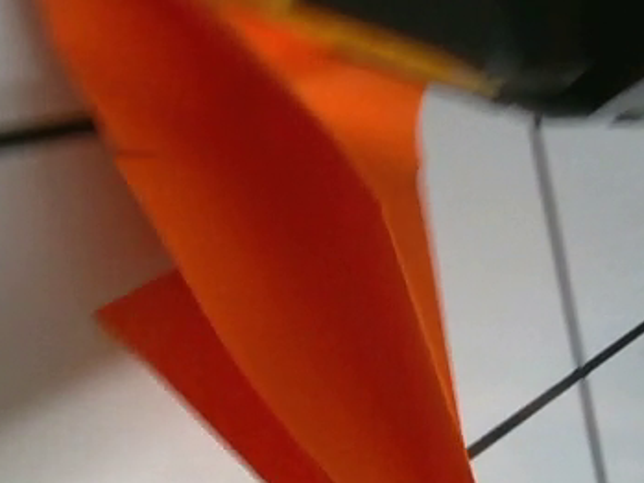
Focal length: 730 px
Q1. The spot at pixel (478, 452): less than 77 mm from camera?
A: No
B: Yes
A1. A

Q2. Tell me how far into the scene the spot at pixel (56, 327) sits, measured from the camera.
A: 251 mm
B: 126 mm
C: 63 mm
D: 32 mm
A2. B

Q3. please estimate depth for the spot at pixel (637, 268)
A: 253 mm
B: 125 mm
C: 510 mm
A3. A

Q4. Which object, the spot at pixel (534, 474) or the spot at pixel (183, 251), has more distance to the camera?
A: the spot at pixel (183, 251)
B: the spot at pixel (534, 474)
A4. B

Q5. What's nearer the camera in this picture, the spot at pixel (4, 128) or the spot at pixel (393, 157)?
A: the spot at pixel (4, 128)
B: the spot at pixel (393, 157)
A5. A

